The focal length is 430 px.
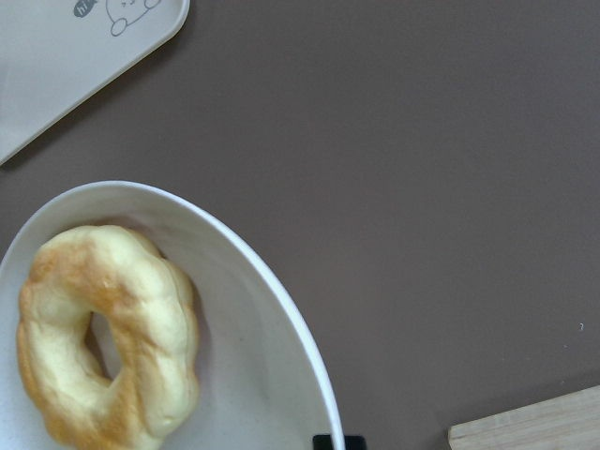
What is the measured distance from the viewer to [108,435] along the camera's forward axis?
21.1 centimetres

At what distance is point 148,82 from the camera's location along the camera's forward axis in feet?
1.233

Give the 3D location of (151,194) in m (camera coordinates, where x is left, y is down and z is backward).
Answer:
(0.071, -0.014, -0.204)

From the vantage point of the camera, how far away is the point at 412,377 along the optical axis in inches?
12.78

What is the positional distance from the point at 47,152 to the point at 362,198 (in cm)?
31.3

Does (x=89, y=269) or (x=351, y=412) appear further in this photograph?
(x=351, y=412)

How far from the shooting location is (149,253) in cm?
21.8

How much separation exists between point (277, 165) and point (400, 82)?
11.0 centimetres

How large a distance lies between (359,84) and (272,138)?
7.8cm

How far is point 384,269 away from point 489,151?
11.0 centimetres

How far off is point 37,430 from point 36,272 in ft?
0.285

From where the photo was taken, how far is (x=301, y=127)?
13.16 inches

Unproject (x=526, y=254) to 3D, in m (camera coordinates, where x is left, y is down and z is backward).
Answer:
(-0.151, 0.021, -0.291)

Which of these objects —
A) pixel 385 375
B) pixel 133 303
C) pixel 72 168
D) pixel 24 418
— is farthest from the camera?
pixel 72 168

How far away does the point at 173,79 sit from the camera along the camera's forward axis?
36.7cm

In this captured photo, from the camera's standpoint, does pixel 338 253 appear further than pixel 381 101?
Yes

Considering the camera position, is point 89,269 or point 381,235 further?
point 381,235

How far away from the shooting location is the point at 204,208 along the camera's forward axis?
0.370m

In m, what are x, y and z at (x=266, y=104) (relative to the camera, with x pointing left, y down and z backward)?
(0.027, -0.094, -0.342)

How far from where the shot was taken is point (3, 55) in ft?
1.407

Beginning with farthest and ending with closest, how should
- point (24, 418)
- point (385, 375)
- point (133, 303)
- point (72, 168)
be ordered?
point (72, 168)
point (385, 375)
point (24, 418)
point (133, 303)

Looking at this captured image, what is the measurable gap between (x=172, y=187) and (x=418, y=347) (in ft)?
0.792

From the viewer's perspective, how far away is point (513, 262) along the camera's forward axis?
0.294m
